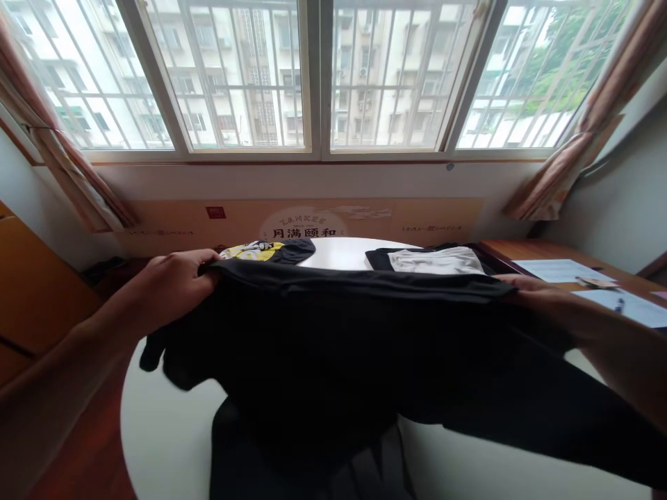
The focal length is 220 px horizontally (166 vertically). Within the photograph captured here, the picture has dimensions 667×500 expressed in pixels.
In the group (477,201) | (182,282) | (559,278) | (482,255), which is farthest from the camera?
(477,201)

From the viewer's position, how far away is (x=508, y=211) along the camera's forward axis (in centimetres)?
153.1

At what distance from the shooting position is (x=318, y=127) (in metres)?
1.155

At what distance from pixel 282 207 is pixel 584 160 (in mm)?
1688

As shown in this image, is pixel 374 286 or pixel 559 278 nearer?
pixel 374 286

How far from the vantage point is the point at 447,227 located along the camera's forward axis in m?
1.602

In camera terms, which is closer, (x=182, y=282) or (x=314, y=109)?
(x=182, y=282)

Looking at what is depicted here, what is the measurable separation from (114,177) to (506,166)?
7.334 ft

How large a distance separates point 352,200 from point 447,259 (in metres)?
0.961

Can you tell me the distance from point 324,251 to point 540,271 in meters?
1.108

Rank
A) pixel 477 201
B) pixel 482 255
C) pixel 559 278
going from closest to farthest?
pixel 559 278 → pixel 482 255 → pixel 477 201

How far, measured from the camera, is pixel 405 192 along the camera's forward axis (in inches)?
55.75

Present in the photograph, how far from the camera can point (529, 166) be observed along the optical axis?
54.96 inches

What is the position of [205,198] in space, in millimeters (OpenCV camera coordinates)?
(-766, -408, 1284)

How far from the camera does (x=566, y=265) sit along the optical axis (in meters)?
1.150

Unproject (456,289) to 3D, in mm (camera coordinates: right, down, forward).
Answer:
(119, 51, 224)

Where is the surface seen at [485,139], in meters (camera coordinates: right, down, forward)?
(1.127, -1.091, 1.743)

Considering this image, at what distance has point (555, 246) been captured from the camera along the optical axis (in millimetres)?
1396

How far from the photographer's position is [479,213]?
1.543m

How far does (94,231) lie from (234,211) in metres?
0.817

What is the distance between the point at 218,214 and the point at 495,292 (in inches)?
58.09

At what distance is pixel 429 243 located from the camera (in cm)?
166.4

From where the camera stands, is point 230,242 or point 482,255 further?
point 230,242
